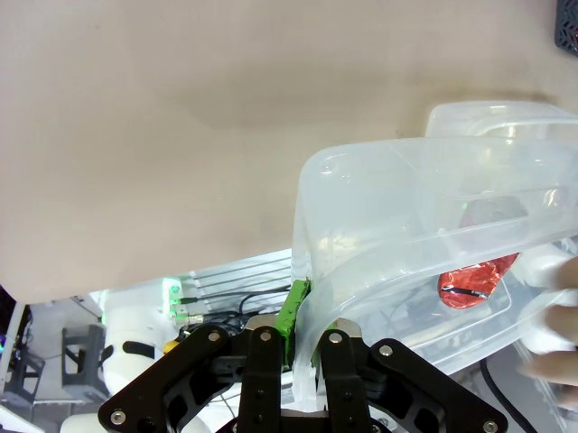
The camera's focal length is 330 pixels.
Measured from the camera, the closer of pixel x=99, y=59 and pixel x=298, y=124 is pixel x=99, y=59.
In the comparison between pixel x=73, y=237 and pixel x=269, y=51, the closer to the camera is pixel x=269, y=51.
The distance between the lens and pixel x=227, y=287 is 699mm.
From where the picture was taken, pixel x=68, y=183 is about 317mm away.
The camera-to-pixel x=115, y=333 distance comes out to 493mm.
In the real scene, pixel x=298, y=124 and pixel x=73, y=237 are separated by 317mm, point to point.
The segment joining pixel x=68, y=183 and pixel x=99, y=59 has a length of 150mm.
